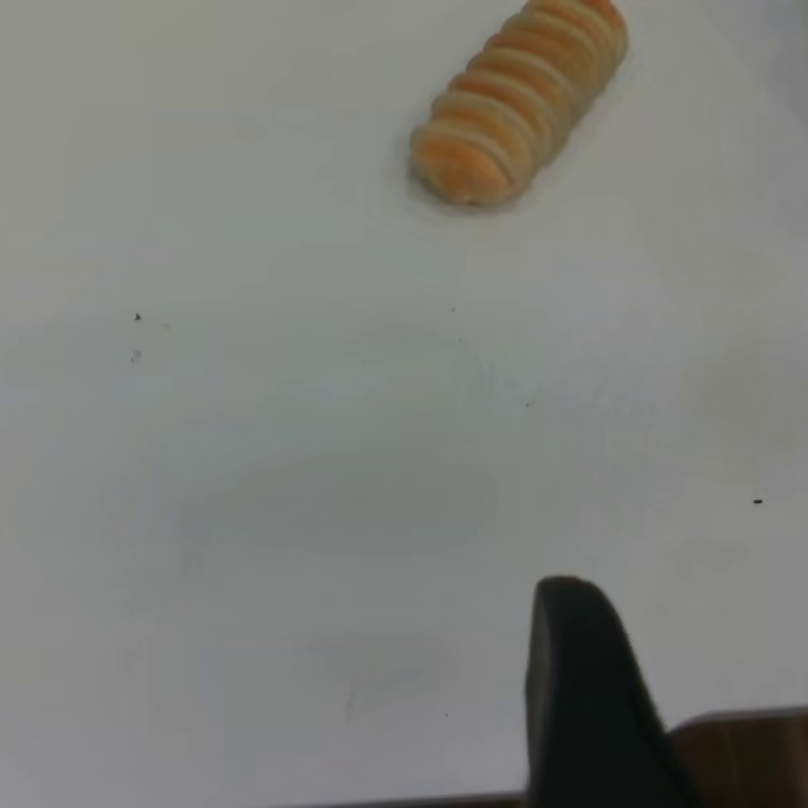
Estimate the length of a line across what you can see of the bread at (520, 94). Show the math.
True size ≈ 6.1 cm
Endpoints: (477, 56), (566, 135)
Size in pixels = √((566 − 477)² + (135 − 56)²) = 119 px
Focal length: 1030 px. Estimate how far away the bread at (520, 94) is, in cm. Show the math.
Distance from the camera = focal length × true size / size in pixels = 1030 × 6.1 / 119 = 52.8 cm
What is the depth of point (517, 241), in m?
0.525
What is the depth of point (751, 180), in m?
0.539
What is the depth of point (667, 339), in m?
0.497
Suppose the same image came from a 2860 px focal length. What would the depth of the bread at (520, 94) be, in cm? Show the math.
Distance from the camera = focal length × true size / size in pixels = 2860 × 6.1 / 119 = 146.6 cm
